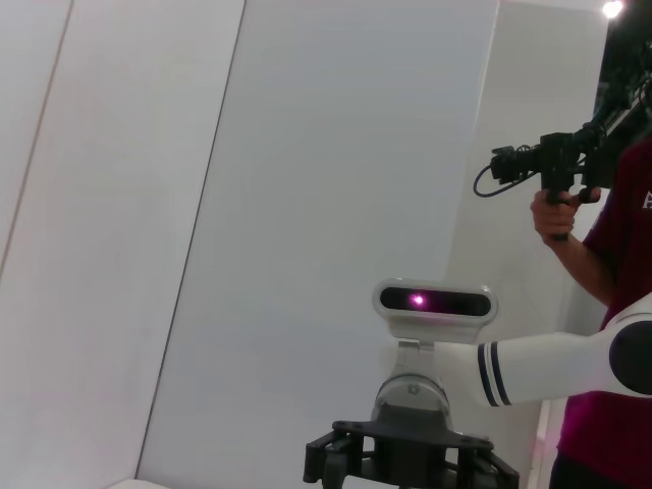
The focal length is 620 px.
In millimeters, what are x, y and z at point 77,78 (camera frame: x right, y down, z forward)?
(-239, -167, 622)

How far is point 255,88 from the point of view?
0.925 metres

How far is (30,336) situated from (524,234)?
1.398 metres

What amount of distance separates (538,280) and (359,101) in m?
1.016

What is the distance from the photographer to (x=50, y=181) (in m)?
0.607

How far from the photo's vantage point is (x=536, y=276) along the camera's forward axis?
1710 millimetres

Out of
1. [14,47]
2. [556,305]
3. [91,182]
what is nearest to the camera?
[14,47]

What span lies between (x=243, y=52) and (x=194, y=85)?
11.4 centimetres

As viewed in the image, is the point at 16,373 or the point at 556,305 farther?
the point at 556,305

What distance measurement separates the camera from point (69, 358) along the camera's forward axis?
0.685m

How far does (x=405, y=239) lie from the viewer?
88.8cm

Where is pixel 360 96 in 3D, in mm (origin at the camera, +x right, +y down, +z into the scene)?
(60, -220, 906)

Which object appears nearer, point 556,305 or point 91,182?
point 91,182

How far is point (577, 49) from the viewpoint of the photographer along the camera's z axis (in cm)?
172.2

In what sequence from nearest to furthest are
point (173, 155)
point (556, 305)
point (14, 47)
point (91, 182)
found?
point (14, 47) < point (91, 182) < point (173, 155) < point (556, 305)

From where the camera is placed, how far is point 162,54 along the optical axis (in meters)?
0.766

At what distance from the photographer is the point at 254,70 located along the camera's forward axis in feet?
3.037

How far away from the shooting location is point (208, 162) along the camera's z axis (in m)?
0.931

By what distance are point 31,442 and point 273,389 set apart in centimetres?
33.4

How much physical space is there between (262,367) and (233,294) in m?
0.113

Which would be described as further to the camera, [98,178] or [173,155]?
[173,155]

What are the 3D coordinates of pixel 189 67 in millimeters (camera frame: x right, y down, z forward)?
(-173, -241, 836)

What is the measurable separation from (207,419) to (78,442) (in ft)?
0.654
